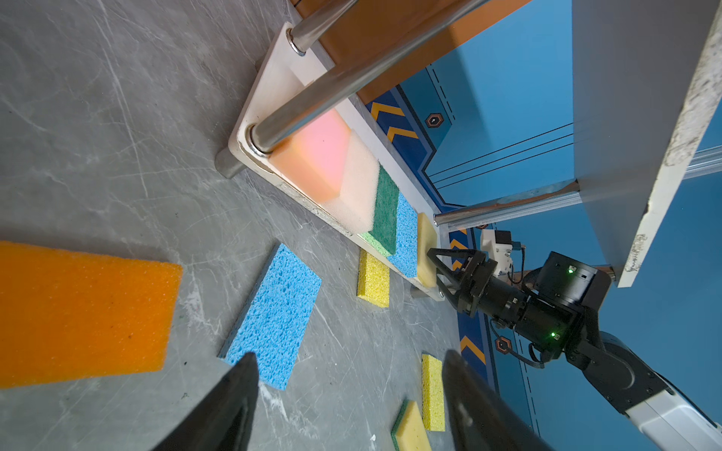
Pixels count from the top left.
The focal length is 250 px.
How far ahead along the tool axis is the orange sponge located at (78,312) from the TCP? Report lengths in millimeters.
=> about 53 mm
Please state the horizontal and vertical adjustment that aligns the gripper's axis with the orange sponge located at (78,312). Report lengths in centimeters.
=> left 16.2 cm, down 2.6 cm
